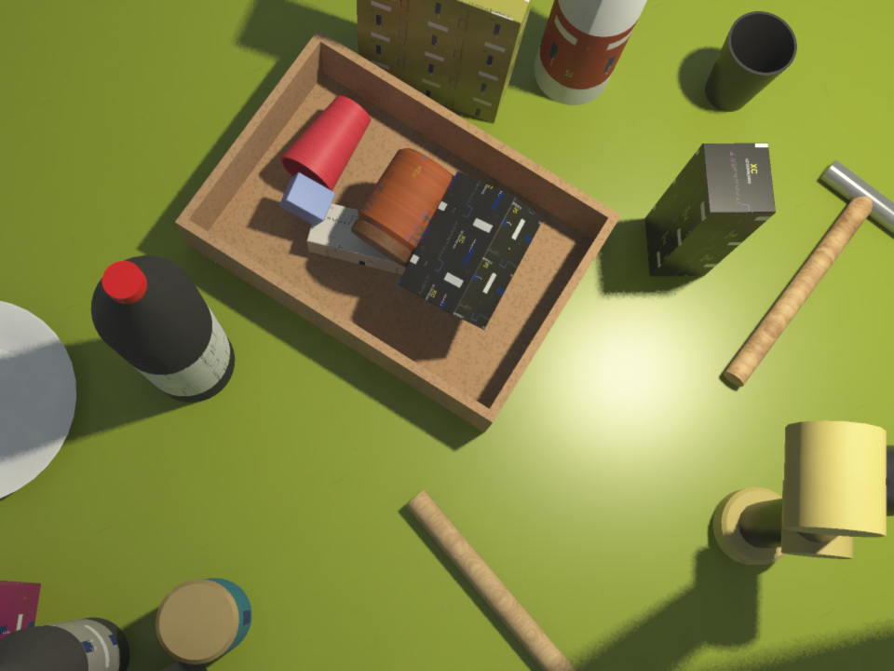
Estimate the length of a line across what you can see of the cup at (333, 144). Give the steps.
True size ≈ 5.4 cm
Opposite edges: (306, 129), (351, 154)
Size in pixels = √((351 - 306)² + (154 - 129)²) = 51 px
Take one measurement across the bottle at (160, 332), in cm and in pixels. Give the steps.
True size ≈ 8.8 cm
Opposite edges: (132, 366), (197, 290)
Size in pixels = √((197 - 132)² + (366 - 290)²) = 100 px
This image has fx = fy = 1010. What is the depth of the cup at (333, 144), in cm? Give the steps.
Distance from the camera = focal length · true size / size in pixels = 1010 · 5.4 / 51 = 106.9 cm
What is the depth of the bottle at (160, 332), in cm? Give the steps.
Distance from the camera = focal length · true size / size in pixels = 1010 · 8.8 / 100 = 88.9 cm
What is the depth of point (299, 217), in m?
1.113
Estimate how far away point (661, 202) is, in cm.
107.8
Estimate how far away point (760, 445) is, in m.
1.095
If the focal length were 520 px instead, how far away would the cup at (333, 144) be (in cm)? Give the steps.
Distance from the camera = focal length · true size / size in pixels = 520 · 5.4 / 51 = 55.1 cm
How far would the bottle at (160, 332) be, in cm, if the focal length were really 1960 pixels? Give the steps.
Distance from the camera = focal length · true size / size in pixels = 1960 · 8.8 / 100 = 172.5 cm
